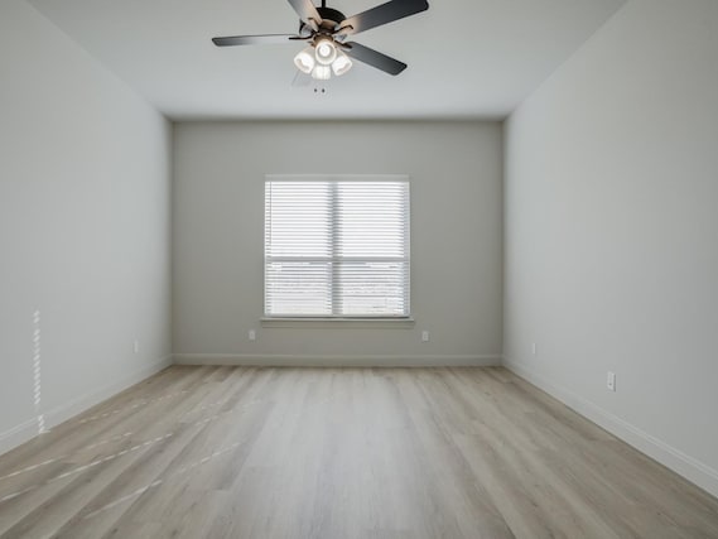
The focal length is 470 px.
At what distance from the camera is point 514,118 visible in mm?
5159

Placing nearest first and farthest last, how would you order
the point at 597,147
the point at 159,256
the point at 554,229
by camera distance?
the point at 597,147 < the point at 554,229 < the point at 159,256

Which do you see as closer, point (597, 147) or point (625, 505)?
point (625, 505)

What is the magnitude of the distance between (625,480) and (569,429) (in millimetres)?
812

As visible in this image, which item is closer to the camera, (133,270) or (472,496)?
(472,496)

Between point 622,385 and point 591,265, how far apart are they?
2.97ft

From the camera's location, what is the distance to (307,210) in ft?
18.0

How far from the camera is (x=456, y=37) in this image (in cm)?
353

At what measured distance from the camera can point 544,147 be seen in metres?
4.42

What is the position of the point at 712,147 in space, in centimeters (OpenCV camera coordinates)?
(180, -63, 245)

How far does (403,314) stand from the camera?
5.49 metres

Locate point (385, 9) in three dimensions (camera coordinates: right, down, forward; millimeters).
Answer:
(132, -1312, 2367)

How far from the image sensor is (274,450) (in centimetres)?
287

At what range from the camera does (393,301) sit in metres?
5.51

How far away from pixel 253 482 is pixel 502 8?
10.8 ft

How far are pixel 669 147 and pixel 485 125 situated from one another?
2951 millimetres

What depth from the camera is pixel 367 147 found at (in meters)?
5.49

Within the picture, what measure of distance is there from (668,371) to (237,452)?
257 centimetres

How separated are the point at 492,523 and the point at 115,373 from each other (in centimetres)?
347

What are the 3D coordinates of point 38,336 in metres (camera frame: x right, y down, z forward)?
(-2.17, 0.45, 3.10)

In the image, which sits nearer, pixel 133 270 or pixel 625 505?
pixel 625 505

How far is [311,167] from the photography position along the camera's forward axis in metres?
5.46

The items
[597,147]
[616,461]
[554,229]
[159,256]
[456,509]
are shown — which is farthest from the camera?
[159,256]
